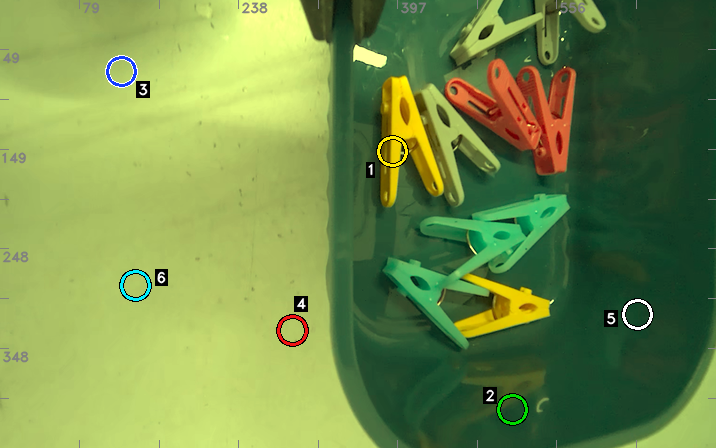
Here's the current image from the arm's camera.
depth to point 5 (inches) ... 6
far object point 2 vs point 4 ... point 4
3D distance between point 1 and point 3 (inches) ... 5
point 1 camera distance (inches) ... 6
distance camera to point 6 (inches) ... 6
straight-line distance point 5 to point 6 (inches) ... 9
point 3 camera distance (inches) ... 6
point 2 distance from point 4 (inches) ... 4
